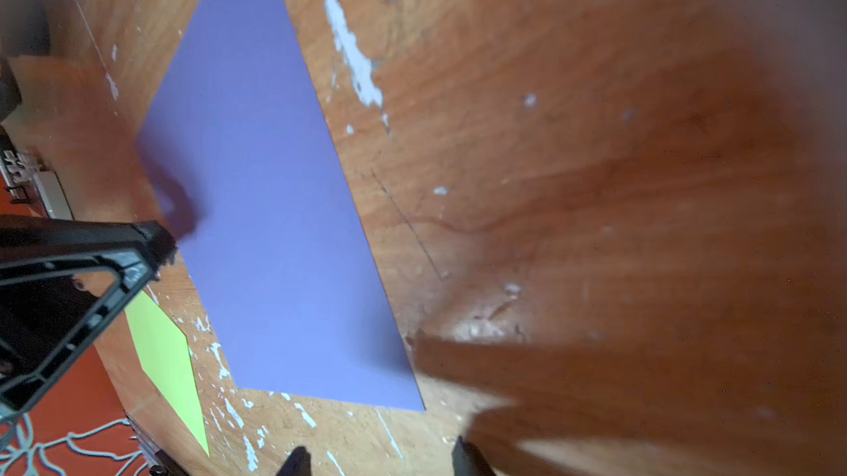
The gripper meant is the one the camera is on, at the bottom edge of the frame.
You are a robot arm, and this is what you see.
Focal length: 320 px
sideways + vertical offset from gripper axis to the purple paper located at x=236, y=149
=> Left 0.06 meters / up 0.07 meters.
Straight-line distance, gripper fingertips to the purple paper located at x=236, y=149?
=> ~0.12 meters.
